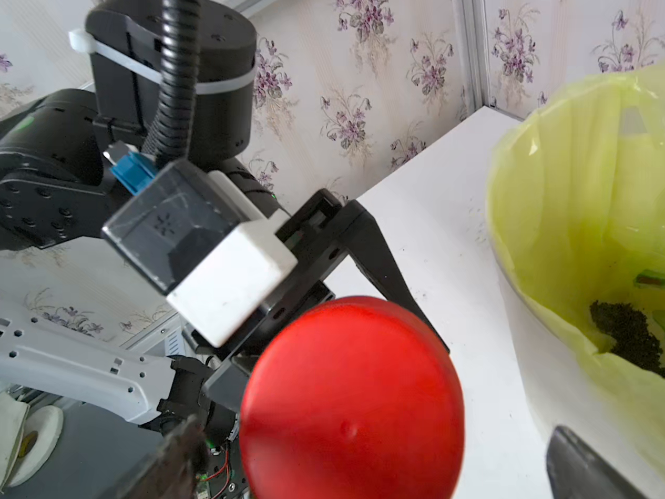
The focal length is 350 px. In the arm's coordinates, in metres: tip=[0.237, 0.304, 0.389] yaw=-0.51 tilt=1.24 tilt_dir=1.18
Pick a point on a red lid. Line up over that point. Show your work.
Red lid: at (353, 400)
Going straight down, the gripper lands at: (371, 446)
Gap right in the picture ≈ -0.003 m
Gap up in the picture ≈ 0.009 m
Picture right, in the arm's axes = (cos(yaw), sin(yaw)) = (cos(-0.51), sin(-0.51)) = (0.873, -0.488)
Picture up, in the arm's axes = (-sin(yaw), cos(yaw)) = (0.488, 0.873)
Move = gap right * picture right + gap up * picture up = -0.003 * (0.873, -0.488) + 0.009 * (0.488, 0.873) = (0.002, 0.009) m
Goal = tip + move = (0.237, 0.304) + (0.002, 0.009) = (0.239, 0.313) m
Length of the move = sqrt(0.002^2 + 0.009^2) = 0.009 m
Lined up to begin with (within 0.02 m)? 0.009 < 0.02, so yes
